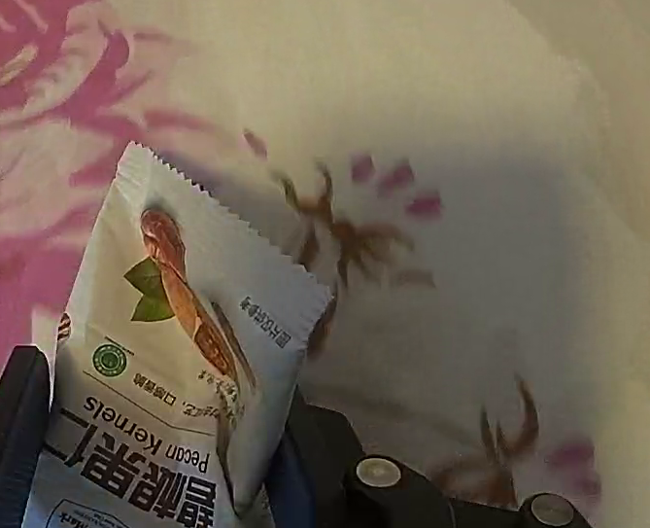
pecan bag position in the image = x=175, y=411
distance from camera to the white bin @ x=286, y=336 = not in view
